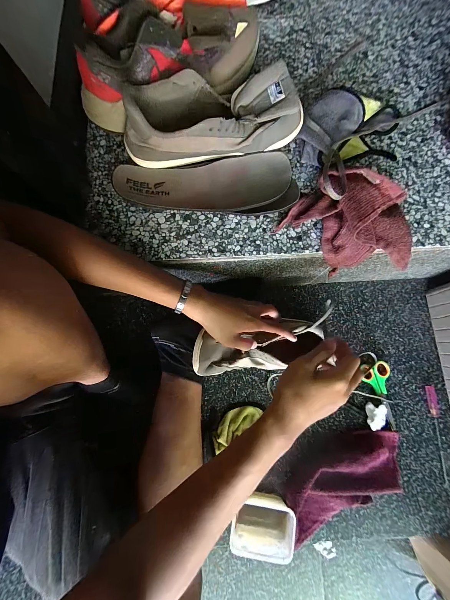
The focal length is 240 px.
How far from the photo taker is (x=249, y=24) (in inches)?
14.42

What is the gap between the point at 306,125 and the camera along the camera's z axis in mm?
383

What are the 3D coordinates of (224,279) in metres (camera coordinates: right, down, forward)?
(-0.002, -0.042, 0.468)

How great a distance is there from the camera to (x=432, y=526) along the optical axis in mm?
445

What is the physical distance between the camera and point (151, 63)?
1.119 ft

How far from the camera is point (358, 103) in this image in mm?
376

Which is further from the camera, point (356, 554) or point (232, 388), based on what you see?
point (356, 554)

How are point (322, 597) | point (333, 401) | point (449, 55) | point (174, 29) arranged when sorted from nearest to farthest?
1. point (333, 401)
2. point (174, 29)
3. point (449, 55)
4. point (322, 597)

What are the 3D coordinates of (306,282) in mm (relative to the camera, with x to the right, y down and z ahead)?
(185, -39, 535)

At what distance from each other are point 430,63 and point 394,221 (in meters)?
0.361

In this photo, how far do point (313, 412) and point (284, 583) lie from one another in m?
0.606

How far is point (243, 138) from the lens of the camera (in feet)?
1.194

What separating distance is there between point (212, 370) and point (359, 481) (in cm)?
34.8

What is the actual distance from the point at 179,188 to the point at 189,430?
1.320ft

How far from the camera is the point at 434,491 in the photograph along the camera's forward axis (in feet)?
1.500

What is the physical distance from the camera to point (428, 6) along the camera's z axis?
46.8 cm

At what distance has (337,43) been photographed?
17.88 inches

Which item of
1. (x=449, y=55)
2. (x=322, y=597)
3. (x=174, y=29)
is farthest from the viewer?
(x=322, y=597)

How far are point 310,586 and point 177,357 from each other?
0.650 metres

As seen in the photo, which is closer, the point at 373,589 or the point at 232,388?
the point at 232,388

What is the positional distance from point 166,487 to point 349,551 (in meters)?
0.569

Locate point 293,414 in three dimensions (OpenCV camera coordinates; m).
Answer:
(0.081, 0.135, 0.278)

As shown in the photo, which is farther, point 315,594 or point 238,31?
point 315,594
